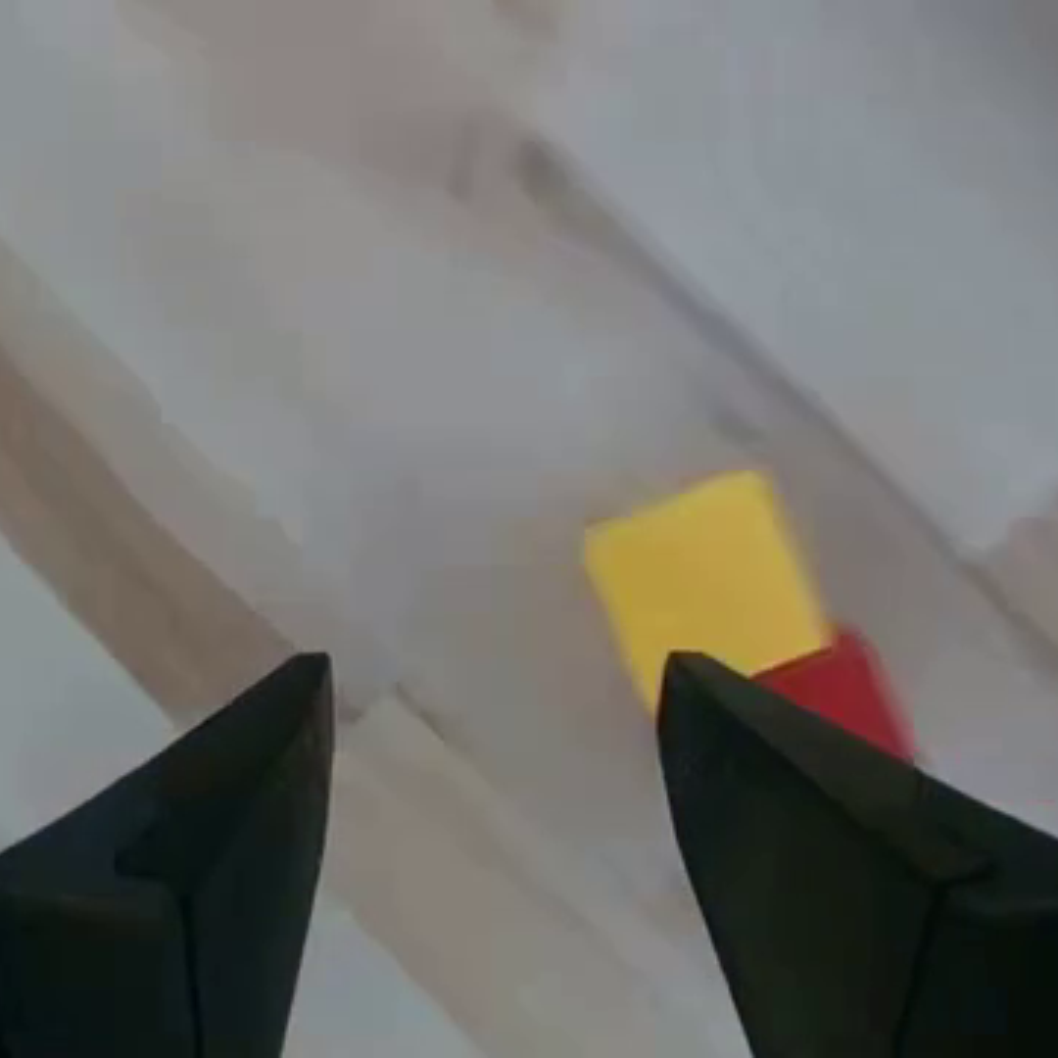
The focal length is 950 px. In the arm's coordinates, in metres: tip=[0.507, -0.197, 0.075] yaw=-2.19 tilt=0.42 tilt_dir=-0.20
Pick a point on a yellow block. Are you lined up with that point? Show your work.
Yellow block: at (706, 583)
Spot straight below the gripper: (527, 639)
Offset right in the image ≈ 0.030 m
Offset up in the image ≈ 0.011 m
Image right, in the arm's axes = (cos(yaw), sin(yaw)) = (cos(-2.19), sin(-2.19)) = (-0.580, -0.814)
Image up, in the arm's axes = (-sin(yaw), cos(yaw)) = (0.814, -0.580)
Move = offset right × image right + offset up × image up = 0.030 × (-0.580, -0.814) + 0.011 × (0.814, -0.580) = (-0.008, -0.031) m
Goal = tip + move = (0.507, -0.197) + (-0.008, -0.031) = (0.499, -0.228) m
Distance to move = √((-0.008)² + (-0.031)²) = 0.032 m
Lined up (within 0.02 m)? 0.032 ≥ 0.02, so no
